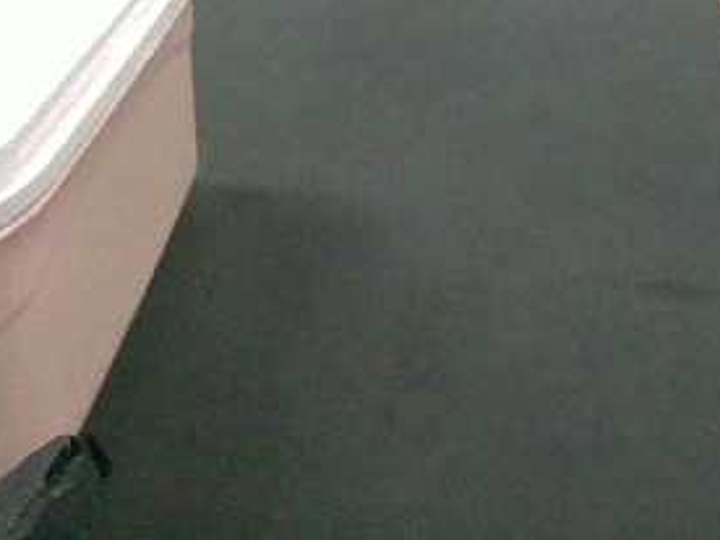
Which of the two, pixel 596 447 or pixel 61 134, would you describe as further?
pixel 596 447

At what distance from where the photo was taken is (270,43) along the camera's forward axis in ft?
2.589

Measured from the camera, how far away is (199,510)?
39.3cm

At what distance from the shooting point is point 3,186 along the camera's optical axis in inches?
11.55

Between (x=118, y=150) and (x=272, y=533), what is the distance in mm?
156

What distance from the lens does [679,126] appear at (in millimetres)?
658

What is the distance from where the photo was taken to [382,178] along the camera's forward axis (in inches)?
23.86

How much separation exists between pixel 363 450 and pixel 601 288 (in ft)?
0.519

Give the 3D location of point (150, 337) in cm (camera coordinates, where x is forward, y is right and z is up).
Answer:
(47.8, -9.4, -3.0)

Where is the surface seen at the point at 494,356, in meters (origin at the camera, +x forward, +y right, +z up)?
(0.462, 0.060, -0.038)

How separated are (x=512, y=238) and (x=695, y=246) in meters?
0.095

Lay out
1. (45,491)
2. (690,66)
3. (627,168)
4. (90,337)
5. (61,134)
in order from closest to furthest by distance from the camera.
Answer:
(45,491) → (61,134) → (90,337) → (627,168) → (690,66)

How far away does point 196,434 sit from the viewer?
16.70 inches

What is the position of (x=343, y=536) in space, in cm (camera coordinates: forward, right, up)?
(38.4, -0.6, -9.6)

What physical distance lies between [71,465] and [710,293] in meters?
0.443

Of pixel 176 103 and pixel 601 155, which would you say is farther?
pixel 601 155

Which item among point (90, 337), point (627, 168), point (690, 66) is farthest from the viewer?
point (690, 66)

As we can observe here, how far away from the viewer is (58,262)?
0.355m

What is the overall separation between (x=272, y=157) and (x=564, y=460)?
297 millimetres

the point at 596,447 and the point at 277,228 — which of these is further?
the point at 277,228

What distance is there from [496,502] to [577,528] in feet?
0.102

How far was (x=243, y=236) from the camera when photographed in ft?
1.808

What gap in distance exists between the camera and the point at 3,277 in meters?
0.313
